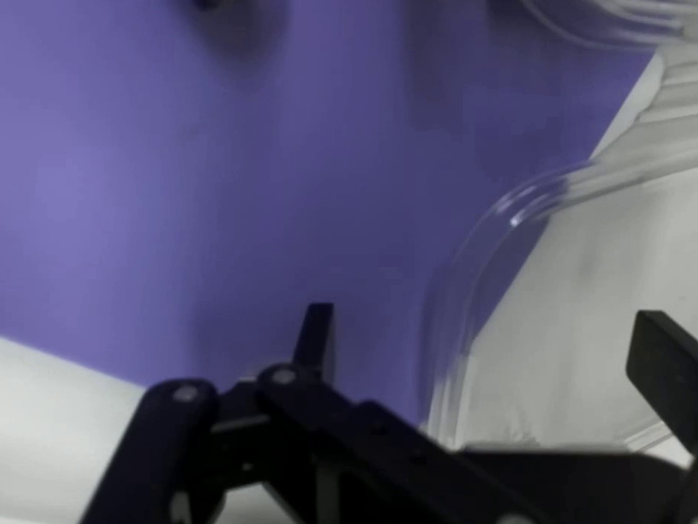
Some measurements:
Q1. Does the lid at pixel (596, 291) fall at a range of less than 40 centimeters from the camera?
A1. Yep

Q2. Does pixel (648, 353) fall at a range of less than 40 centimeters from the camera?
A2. Yep

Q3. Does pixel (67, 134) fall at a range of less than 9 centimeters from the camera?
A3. Nope

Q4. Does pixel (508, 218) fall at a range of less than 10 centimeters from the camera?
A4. Nope

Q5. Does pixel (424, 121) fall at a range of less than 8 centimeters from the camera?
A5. Nope

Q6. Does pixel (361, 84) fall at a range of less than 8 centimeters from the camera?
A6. Nope

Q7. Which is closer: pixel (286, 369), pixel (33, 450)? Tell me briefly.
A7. Pixel (286, 369), by the look of it.

